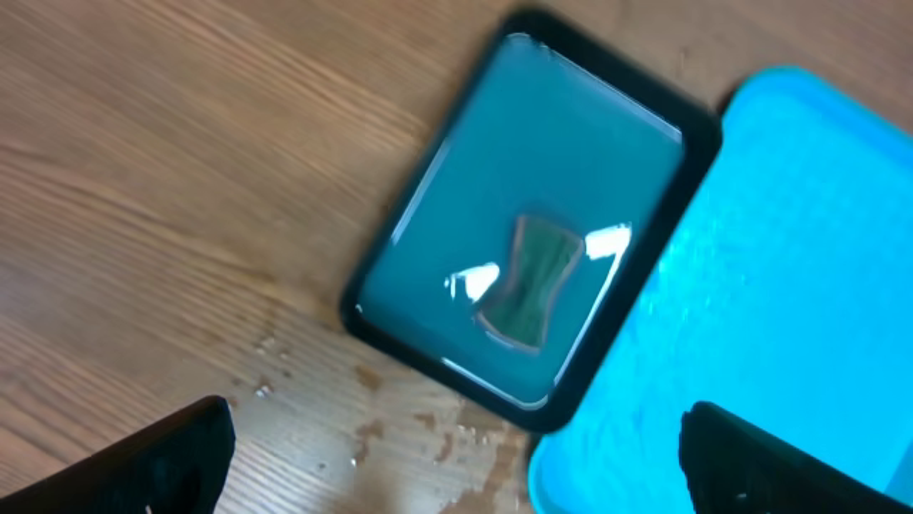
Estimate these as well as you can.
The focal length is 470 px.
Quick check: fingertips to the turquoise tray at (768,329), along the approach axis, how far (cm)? 24.4 cm
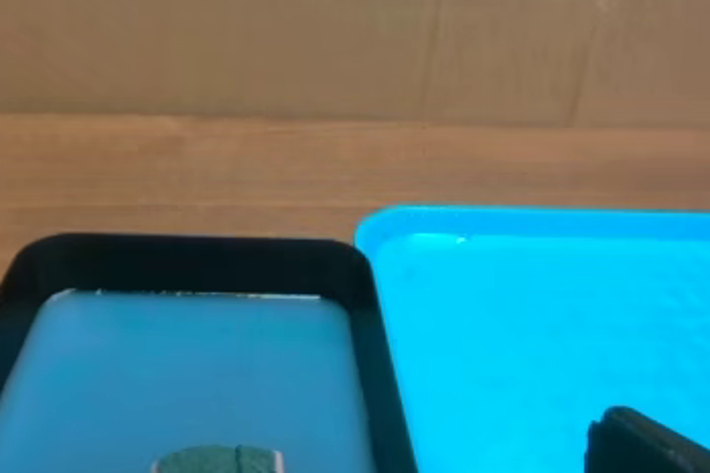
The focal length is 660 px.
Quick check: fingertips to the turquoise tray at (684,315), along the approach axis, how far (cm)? 24.4 cm
